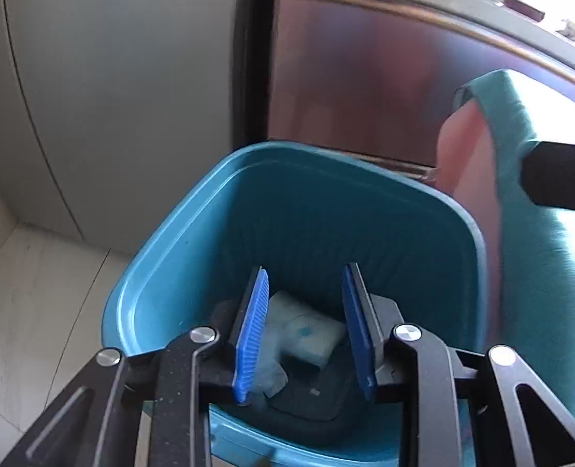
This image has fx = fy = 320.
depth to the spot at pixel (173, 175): 59.7 cm
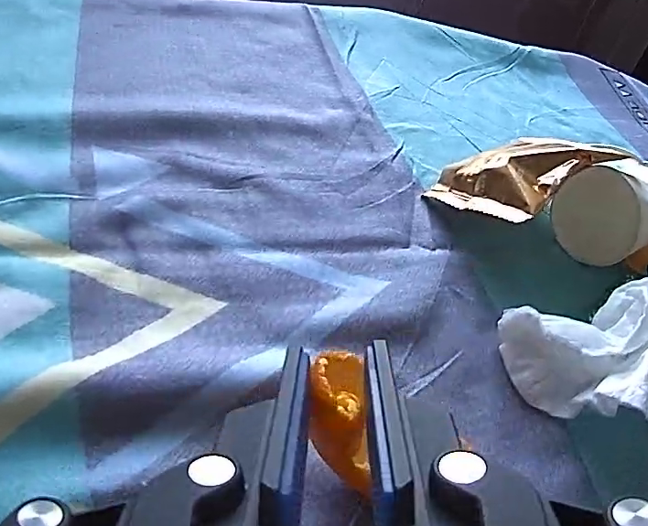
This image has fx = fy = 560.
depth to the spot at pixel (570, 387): 19.5 cm
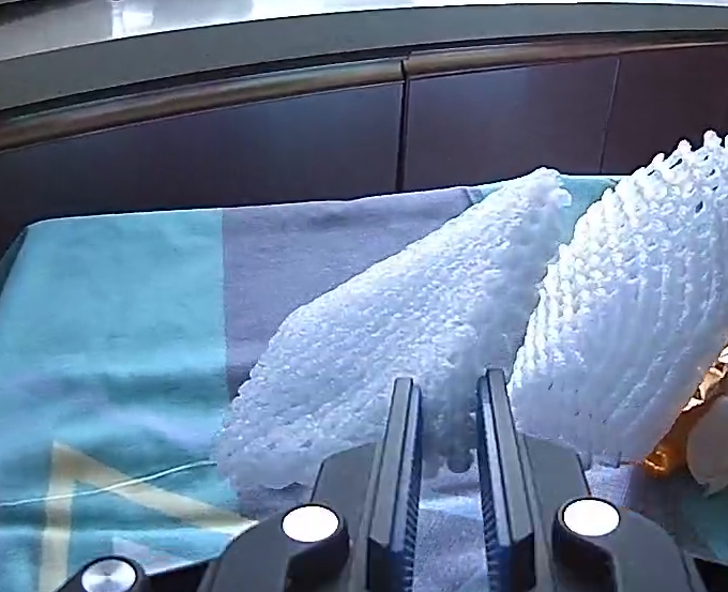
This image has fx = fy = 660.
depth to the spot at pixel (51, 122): 48.3 cm
